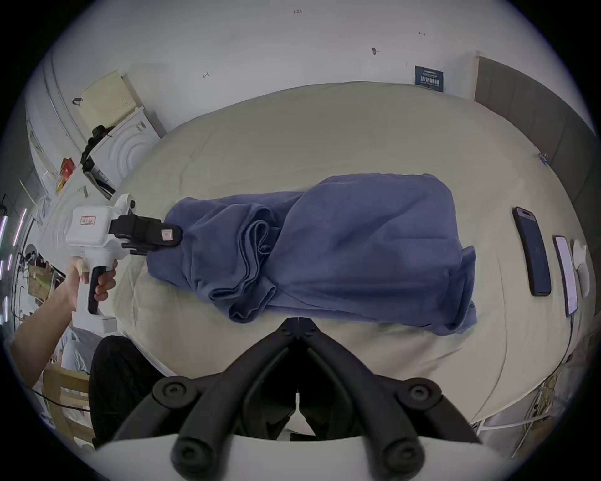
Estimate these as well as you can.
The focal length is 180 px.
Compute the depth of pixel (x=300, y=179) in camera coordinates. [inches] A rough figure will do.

10 in.

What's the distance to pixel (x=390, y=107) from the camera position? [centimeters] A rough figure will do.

36 cm.

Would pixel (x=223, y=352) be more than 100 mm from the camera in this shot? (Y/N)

Y.

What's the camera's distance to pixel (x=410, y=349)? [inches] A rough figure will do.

5 in.

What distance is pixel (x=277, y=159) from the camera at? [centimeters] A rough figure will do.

30 cm.

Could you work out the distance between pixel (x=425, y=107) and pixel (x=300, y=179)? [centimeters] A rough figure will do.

50 cm.

